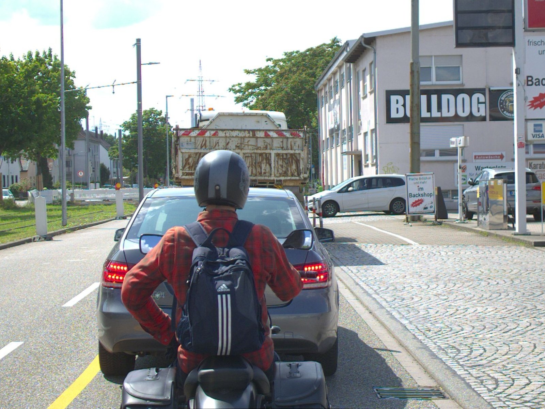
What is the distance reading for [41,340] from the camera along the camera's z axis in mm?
11228

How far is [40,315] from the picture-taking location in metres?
13.2

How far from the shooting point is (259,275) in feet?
15.9

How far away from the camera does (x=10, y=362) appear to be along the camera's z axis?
982cm

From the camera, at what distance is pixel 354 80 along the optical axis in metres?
67.0

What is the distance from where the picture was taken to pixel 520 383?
862 cm

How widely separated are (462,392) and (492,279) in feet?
27.7

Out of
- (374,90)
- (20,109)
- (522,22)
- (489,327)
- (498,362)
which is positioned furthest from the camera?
(20,109)

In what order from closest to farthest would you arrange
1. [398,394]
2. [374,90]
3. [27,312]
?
[398,394]
[27,312]
[374,90]

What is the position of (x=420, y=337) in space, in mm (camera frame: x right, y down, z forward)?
(1427, 1280, 11285)

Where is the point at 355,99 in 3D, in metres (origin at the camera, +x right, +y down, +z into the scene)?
(4.71, -5.96, 66.46)

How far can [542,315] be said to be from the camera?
489 inches

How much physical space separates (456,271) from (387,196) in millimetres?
28256

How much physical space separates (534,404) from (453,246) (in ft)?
52.9

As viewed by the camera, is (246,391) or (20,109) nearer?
(246,391)

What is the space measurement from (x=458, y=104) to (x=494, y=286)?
3466 centimetres

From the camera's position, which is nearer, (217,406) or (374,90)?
(217,406)

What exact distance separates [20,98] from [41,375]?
64533 mm

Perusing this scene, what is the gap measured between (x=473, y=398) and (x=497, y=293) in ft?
21.7

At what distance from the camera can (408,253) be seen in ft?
74.9

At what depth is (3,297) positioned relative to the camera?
15.5 metres

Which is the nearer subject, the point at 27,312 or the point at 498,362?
the point at 498,362

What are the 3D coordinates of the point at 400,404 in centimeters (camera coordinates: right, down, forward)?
(90, 139, 822)
